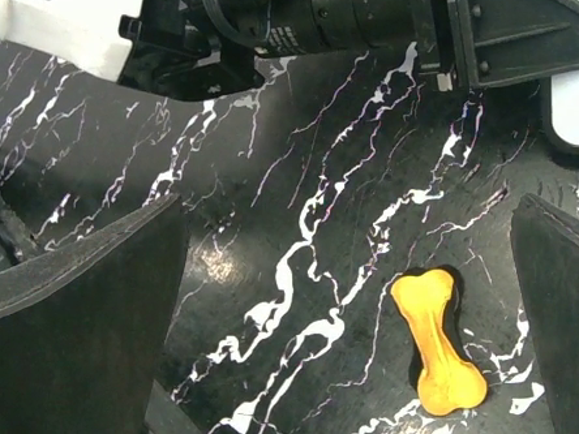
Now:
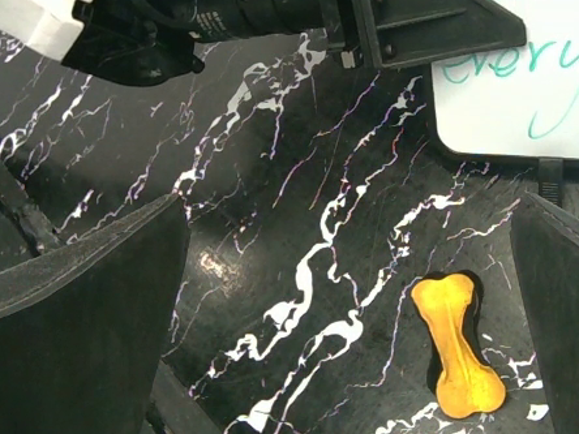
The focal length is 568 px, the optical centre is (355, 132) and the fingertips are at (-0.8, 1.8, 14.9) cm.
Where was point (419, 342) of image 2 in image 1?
[400, 338]
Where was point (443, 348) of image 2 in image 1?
[424, 345]
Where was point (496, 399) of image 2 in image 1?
[477, 394]
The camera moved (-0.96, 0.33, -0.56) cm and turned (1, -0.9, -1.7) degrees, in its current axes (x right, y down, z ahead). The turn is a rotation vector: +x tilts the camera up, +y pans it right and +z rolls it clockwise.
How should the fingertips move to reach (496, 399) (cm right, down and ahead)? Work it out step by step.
In image 1: (477, 394)
Lens distortion: small
Corrected for the turn = (477, 394) rotated by (-1, 0.9, 1.7) degrees = (479, 411)
Disparity in x = 479 − 496 = -17 px
Pixels from centre = 479 − 355 = 124 px
Depth = (focal length × move right − pixels from centre × move ahead) / disparity = (568 × (-0.96) − 124 × (-0.56)) / (-17) = (-545.28 − (-69.44)) / (-17) = -475.84 / (-17) = 28.0 cm
Right of the camera = (x − centre x) × depth / focal length = (496 − 355) × 28.0 / 568 = 7.0 cm
Down from the camera = (y − centre y) × depth / focal length = (399 − 132) × 28.0 / 568 = 13.2 cm
From the fingertips = (right, down, depth) − fingertips = (7.0, 13.2, 28.0) − (-0.8, 1.8, 14.9) = (7.8, 11.4, 13.1) cm
Between the fingers? no
